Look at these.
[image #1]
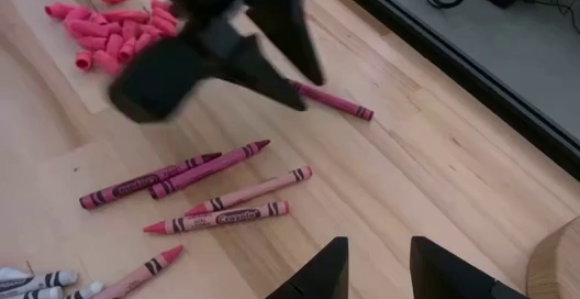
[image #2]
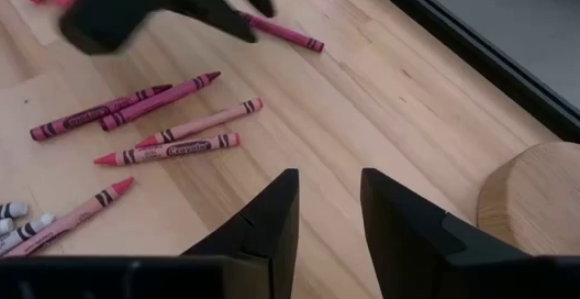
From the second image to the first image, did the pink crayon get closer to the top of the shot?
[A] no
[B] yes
A
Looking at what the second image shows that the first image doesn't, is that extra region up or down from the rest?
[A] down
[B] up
A
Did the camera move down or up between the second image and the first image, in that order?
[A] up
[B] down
A
